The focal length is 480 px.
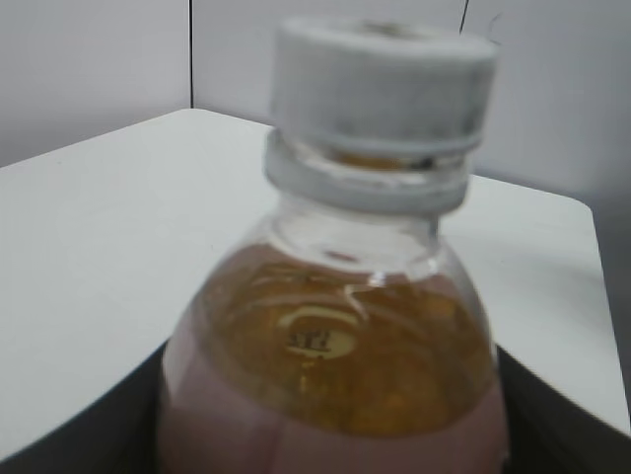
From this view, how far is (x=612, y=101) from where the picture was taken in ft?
1.782

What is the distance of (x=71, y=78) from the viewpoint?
0.610 metres

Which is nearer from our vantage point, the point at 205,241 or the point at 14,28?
the point at 205,241

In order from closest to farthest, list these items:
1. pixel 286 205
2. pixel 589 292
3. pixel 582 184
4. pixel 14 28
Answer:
1. pixel 589 292
2. pixel 286 205
3. pixel 14 28
4. pixel 582 184

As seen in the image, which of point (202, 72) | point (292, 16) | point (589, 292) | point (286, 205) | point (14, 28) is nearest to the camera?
point (589, 292)

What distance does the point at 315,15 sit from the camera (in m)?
0.643

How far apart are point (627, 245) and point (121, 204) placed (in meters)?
0.575

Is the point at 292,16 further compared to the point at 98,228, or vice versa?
the point at 292,16

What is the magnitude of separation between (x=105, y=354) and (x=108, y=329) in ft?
0.073

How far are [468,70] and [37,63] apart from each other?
19.93 inches

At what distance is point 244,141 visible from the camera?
640mm

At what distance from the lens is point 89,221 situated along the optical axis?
16.77 inches

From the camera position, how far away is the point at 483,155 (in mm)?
622

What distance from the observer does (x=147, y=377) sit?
9.7cm

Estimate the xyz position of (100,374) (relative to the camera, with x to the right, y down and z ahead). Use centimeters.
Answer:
(-12.3, 8.8, 28.0)

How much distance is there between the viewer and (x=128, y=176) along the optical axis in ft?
1.683

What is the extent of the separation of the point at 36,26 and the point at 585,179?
66.0cm

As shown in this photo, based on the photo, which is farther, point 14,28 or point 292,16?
point 292,16

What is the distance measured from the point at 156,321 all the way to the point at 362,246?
0.617 ft

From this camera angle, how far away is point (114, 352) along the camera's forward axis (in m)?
0.296

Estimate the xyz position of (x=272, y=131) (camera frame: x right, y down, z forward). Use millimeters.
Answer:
(-58, -120, 658)

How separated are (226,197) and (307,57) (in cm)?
21.1

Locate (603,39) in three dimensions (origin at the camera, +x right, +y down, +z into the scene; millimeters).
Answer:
(310, -195, 525)
